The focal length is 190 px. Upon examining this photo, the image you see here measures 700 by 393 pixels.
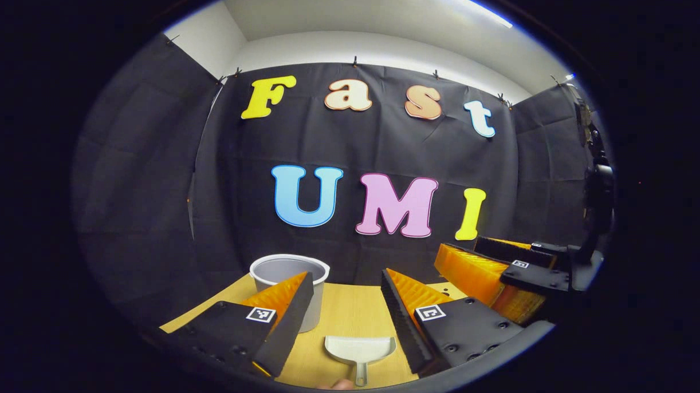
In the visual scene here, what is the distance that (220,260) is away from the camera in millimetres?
638

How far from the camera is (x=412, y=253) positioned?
24.34 inches

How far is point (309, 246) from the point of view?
25.15 inches

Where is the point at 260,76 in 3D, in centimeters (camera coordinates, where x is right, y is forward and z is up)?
(-45.4, 66.6, 70.4)

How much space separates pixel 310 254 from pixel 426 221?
1.463 feet

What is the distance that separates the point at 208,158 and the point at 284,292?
850mm

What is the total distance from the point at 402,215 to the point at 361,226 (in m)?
0.148

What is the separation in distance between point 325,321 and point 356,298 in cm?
16.9

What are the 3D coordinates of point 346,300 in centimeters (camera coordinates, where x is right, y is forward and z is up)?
(-0.9, 50.6, -38.1)

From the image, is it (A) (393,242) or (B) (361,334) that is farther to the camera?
(A) (393,242)

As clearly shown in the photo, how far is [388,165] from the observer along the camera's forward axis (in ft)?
2.050

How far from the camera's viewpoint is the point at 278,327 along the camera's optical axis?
0.059m

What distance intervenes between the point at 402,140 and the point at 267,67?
2.791ft

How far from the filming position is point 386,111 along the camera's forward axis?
2.062 ft

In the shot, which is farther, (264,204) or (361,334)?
(264,204)

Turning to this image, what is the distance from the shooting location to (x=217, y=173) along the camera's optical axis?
662 mm

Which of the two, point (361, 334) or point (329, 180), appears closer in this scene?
point (361, 334)

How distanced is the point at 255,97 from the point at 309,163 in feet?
1.642

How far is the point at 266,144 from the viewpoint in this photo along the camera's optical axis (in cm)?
65.4

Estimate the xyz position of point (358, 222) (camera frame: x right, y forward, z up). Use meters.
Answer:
(0.029, 0.632, -0.102)

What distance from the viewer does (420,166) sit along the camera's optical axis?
61.7 cm
